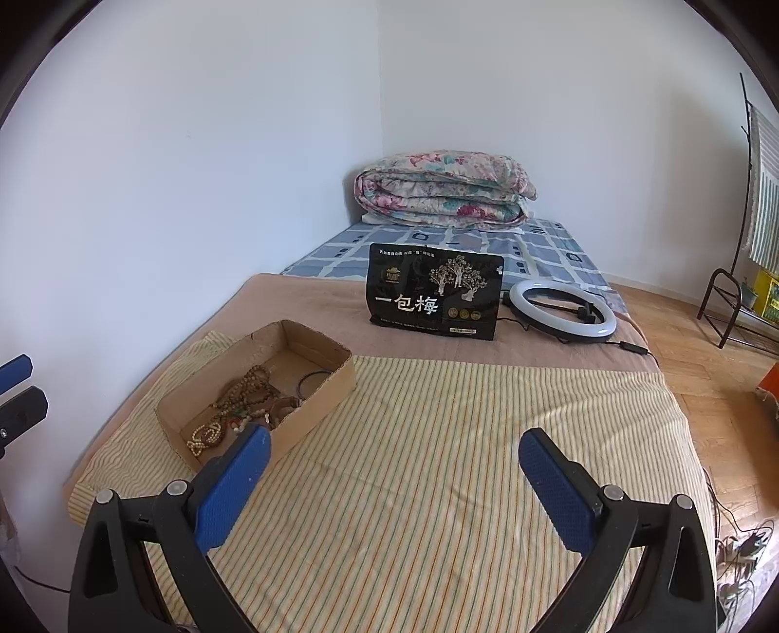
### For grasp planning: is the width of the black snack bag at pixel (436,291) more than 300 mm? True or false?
False

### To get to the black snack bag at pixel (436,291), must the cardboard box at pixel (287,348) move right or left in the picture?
Right

